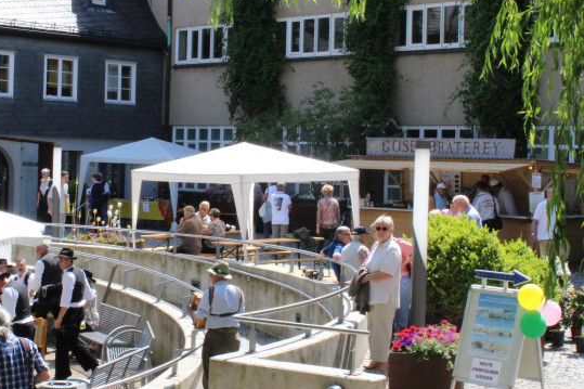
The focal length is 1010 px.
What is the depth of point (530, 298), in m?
8.586
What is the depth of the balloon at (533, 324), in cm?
857.8
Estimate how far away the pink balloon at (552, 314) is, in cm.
935.9
